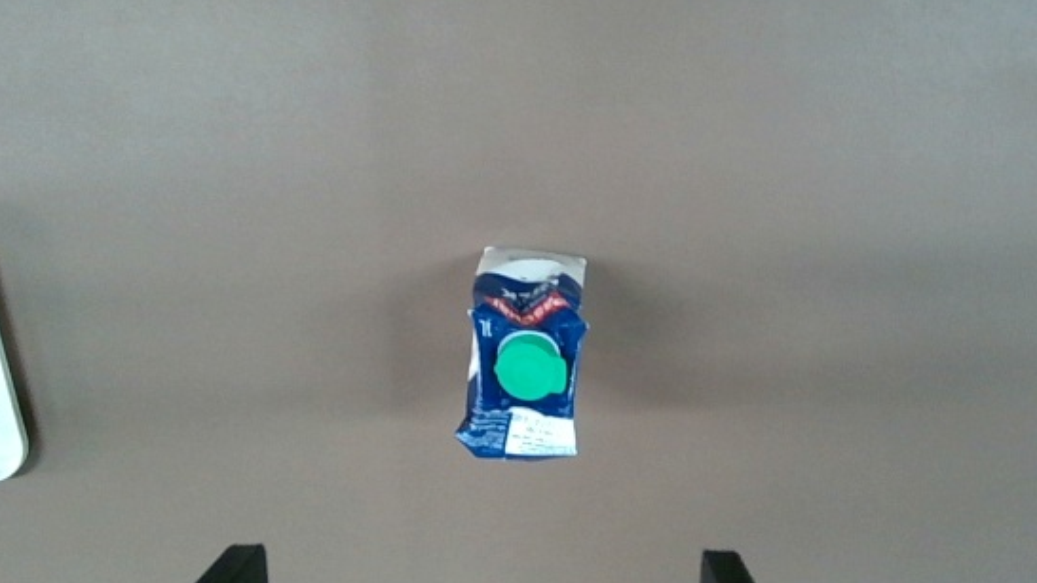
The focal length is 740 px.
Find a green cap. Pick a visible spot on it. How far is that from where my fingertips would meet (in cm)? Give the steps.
Where the fingertips would meet: at (492, 568), depth ≈ 16.4 cm
Green cap: at (528, 369), depth ≈ 35.6 cm
Forward = object depth − fingertip depth = 35.6 − 16.4 = 19.2 cm
Right of the fingertips ≈ 0.5 cm
Down from the fingertips ≈ -2.7 cm
Distance = √(forward² + right² + down²) = √(19.2² + 0.5² + (-2.7)²) = 19.4 cm
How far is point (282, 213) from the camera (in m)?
0.538
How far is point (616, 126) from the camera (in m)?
0.516
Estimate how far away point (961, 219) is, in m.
0.524
